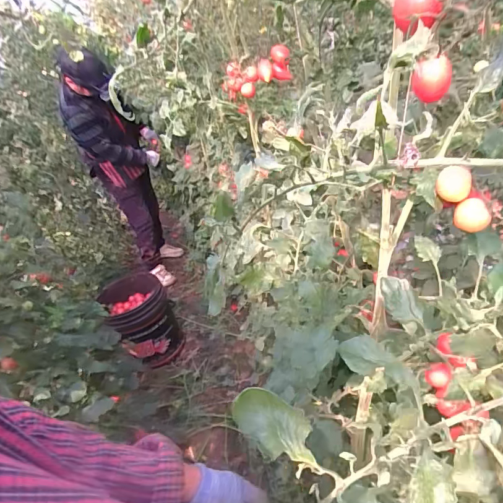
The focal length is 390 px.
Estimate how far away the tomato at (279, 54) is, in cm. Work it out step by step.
Edge pixels: (280, 44), (280, 63)
Real span ≈ 3.3 cm
Apparent span = 63 - 44 = 19 px
Depth = focal length × real span / apparent span = 390 × 3.3 / 19 = 67.7 cm
